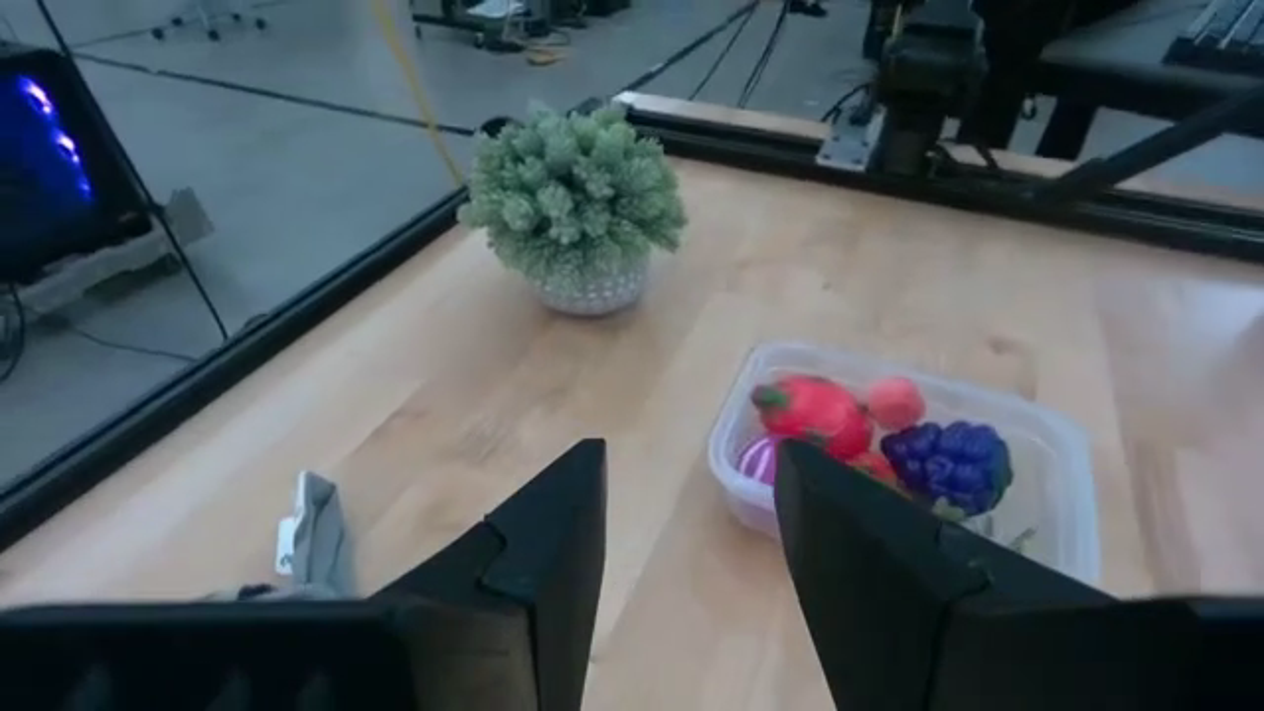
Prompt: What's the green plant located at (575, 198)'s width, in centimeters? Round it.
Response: about 13 cm

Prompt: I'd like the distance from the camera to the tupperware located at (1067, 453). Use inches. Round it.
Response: about 12 in

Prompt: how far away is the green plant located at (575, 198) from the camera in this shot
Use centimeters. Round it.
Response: about 41 cm

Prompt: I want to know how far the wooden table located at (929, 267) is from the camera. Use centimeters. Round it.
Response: about 54 cm

